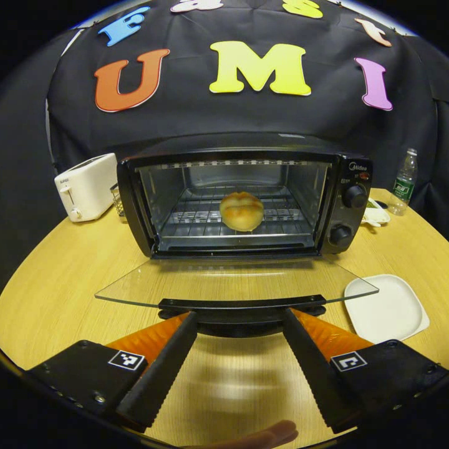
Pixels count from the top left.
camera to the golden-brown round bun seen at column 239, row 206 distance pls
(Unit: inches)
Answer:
about 11.3 inches
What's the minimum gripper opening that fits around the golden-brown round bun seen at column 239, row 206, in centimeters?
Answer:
about 6.4 centimeters
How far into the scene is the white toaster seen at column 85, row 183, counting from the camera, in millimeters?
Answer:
about 369 millimeters
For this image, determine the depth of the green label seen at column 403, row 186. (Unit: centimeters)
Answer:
about 39.0 centimeters
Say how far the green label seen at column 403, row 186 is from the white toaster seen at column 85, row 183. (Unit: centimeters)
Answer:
about 82.0 centimeters
